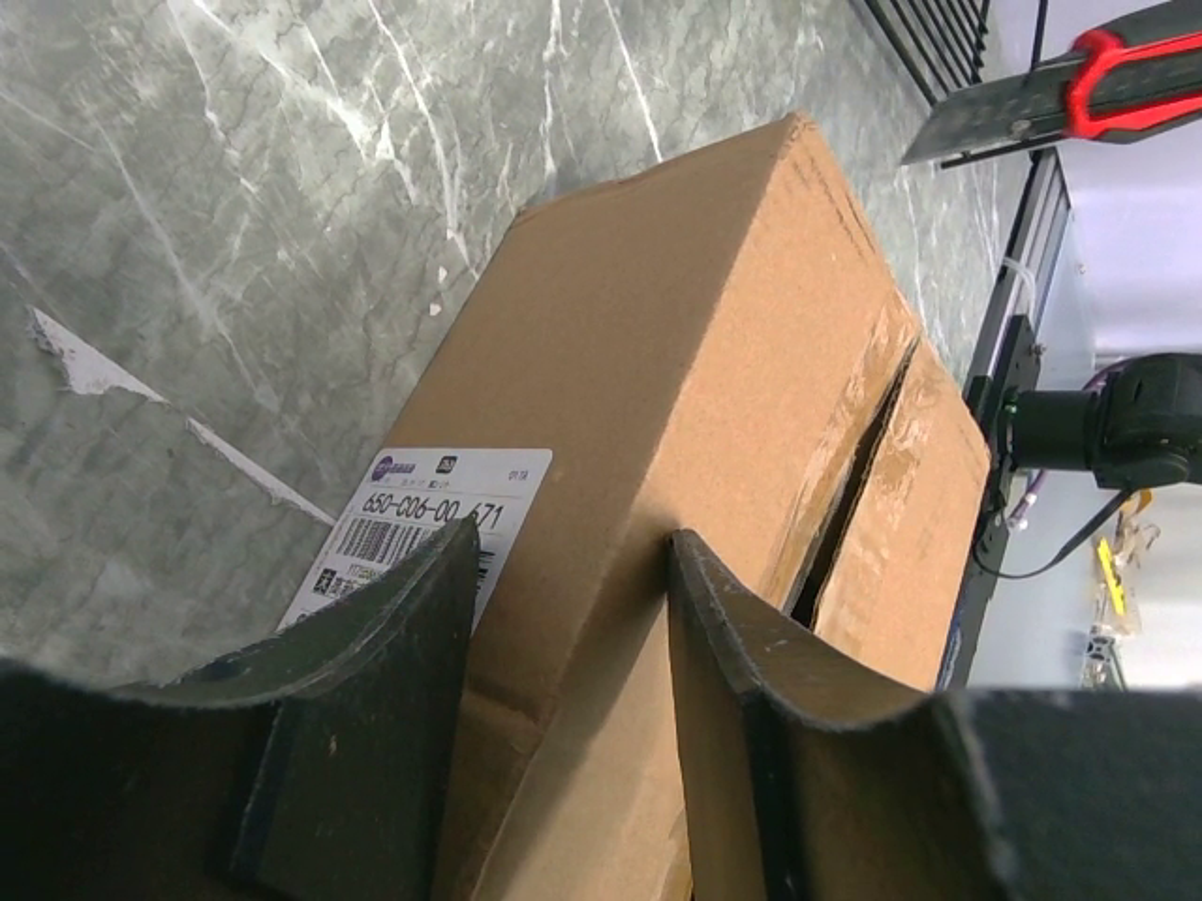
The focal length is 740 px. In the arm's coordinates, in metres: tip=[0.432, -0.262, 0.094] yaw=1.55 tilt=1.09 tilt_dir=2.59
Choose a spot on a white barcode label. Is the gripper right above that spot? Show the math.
White barcode label: pixel (419, 488)
Spot straight below the gripper: (569, 542)
Error right in the picture ≈ -0.002 m
Error up in the picture ≈ 0.009 m
Picture right, in the arm's axes = (cos(yaw), sin(yaw)) = (cos(1.55), sin(1.55)) = (0.021, 1.000)
Picture up, in the arm's axes = (-sin(yaw), cos(yaw)) = (-1.000, 0.021)
Move = error right * picture right + error up * picture up = -0.002 * (0.021, 1.000) + 0.009 * (-1.000, 0.021) = (-0.009, -0.002) m
New position = tip + move = (0.432, -0.262) + (-0.009, -0.002) = (0.423, -0.264) m
Length of the move = sqrt((-0.009)^2 + (-0.002)^2) = 0.009 m
Lined up (within 0.02 m)? 0.009 < 0.02, so yes
